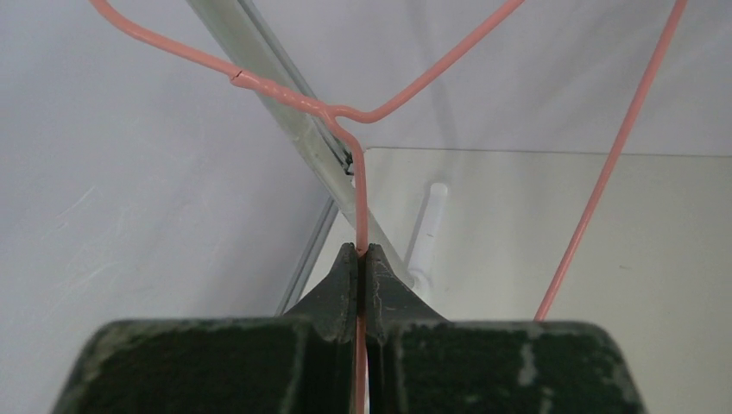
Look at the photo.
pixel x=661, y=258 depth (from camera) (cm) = 44.7
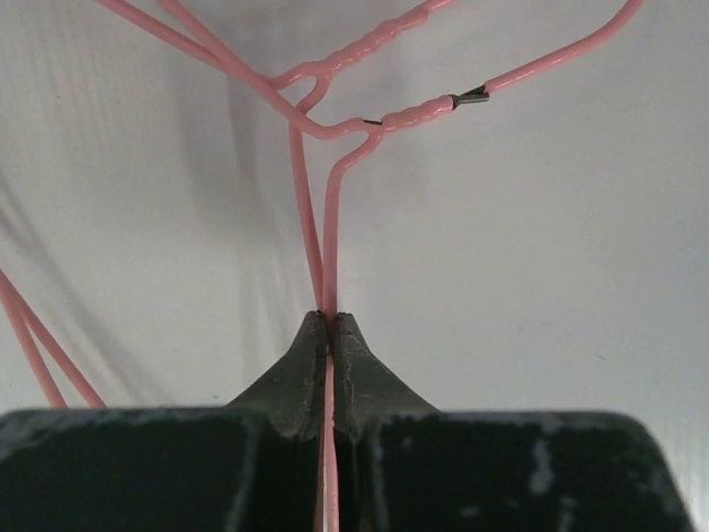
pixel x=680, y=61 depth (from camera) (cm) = 16.7
